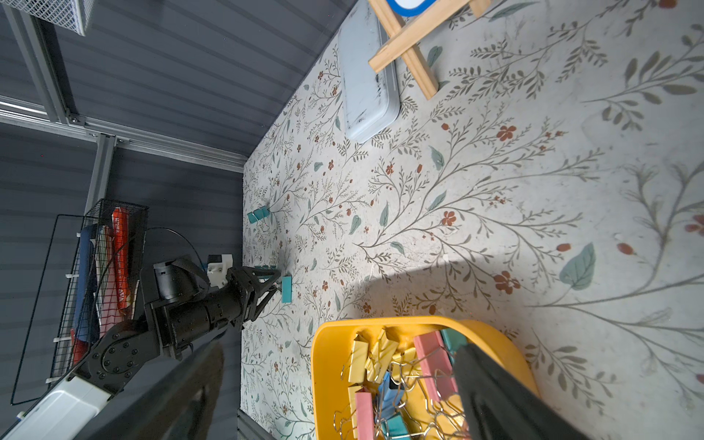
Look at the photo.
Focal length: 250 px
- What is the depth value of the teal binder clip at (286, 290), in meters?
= 0.530
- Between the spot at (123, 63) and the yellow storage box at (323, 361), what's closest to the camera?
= yellow storage box at (323, 361)
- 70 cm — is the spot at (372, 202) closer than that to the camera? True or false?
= True
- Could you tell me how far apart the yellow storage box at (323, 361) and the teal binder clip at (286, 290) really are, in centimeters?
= 22.4
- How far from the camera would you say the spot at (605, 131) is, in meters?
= 0.178
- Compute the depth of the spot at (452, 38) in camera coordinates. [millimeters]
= 282
